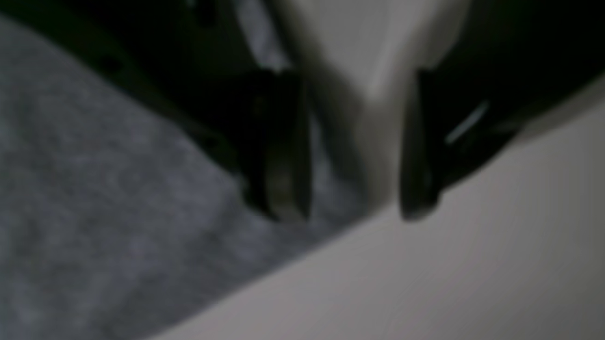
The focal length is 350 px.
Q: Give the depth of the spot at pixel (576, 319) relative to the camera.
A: 0.13 m
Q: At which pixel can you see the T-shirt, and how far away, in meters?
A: (49, 217), 0.16 m
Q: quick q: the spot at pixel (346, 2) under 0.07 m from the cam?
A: No
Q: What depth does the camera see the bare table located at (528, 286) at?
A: 0.14 m
